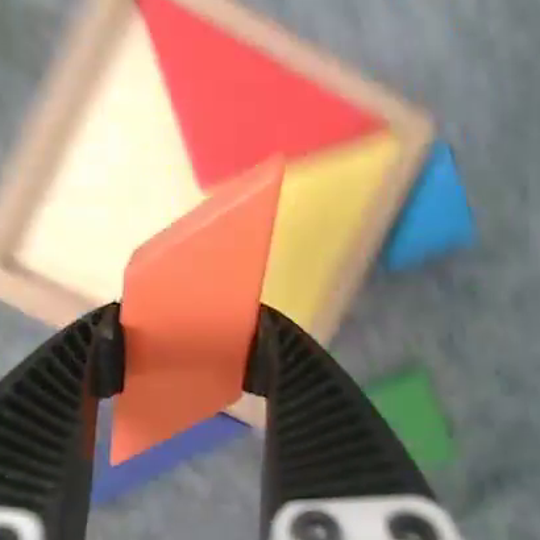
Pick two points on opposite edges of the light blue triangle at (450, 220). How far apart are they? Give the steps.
True span ≈ 2.5 cm
Opposite edges: (407, 201), (474, 232)
Span in the image = sqrt((474 - 407)^2 + (232 - 201)^2) = 74 px
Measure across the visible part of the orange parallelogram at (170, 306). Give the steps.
True span ≈ 2.8 cm
Opposite edges: (121, 297), (254, 322)
Span in the image = sqrt((254 - 121)^2 + (322 - 297)^2) = 135 px
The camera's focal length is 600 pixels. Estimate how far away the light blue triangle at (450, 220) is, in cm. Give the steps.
Distance = focal length * true span / span in the image = 600 * 2.5 / 74 = 20.3 cm
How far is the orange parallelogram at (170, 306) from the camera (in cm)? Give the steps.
Distance = focal length * true span / span in the image = 600 * 2.8 / 135 = 12.4 cm
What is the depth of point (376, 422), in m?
0.092
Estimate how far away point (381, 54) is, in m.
0.209
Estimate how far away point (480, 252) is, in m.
0.217
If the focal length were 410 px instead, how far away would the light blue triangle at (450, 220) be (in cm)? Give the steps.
Distance = focal length * true span / span in the image = 410 * 2.5 / 74 = 13.9 cm
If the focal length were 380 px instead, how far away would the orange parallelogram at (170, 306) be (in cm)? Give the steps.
Distance = focal length * true span / span in the image = 380 * 2.8 / 135 = 7.9 cm
